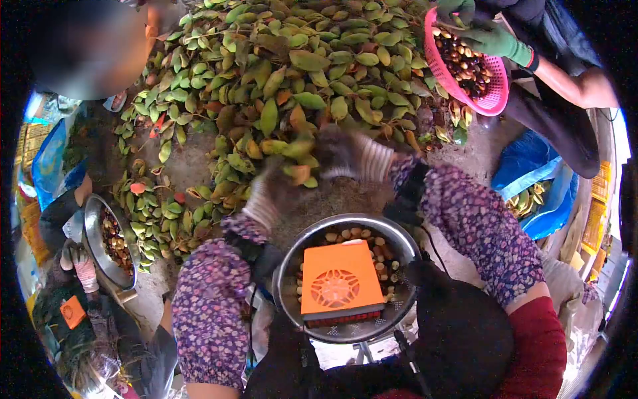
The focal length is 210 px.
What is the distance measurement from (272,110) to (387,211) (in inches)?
14.24

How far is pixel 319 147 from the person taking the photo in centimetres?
38.4

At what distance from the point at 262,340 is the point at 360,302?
0.372 m

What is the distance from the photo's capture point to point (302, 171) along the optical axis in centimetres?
35.9

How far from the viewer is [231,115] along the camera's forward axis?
1.271ft

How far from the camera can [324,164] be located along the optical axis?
384 mm

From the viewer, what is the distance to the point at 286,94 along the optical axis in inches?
13.77

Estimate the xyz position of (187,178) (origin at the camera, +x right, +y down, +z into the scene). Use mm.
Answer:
(-365, -80, 449)

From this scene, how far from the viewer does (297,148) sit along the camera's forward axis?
0.358 metres

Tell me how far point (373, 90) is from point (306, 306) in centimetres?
44.0

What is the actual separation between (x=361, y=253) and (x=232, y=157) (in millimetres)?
325

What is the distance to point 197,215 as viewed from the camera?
45.8cm

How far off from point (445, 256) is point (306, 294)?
1.851 ft

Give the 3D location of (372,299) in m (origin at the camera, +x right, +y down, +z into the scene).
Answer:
(0.049, 0.091, 0.189)

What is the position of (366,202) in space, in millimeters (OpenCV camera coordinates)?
(101, -16, 493)

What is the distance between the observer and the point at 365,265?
0.758 feet

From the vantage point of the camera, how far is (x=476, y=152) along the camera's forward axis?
488 millimetres

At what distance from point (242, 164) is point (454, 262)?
0.710m
